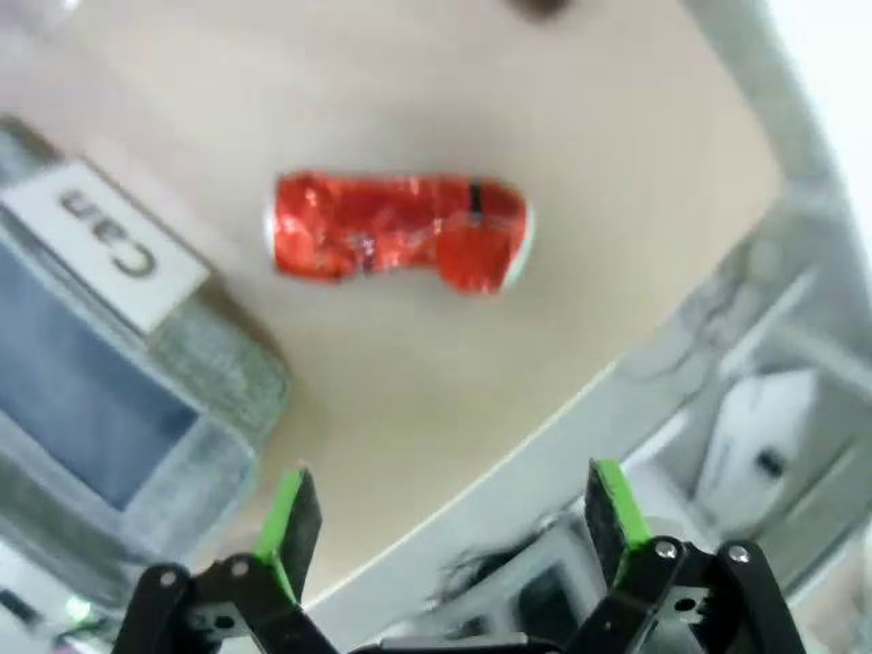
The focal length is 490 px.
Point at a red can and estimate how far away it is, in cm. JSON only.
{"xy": [394, 229], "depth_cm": 22.7}
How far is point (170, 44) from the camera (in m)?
0.215
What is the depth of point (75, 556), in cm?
26.8
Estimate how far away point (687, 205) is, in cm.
28.1
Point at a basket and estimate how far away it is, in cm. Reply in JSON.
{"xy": [205, 397], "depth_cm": 20.7}
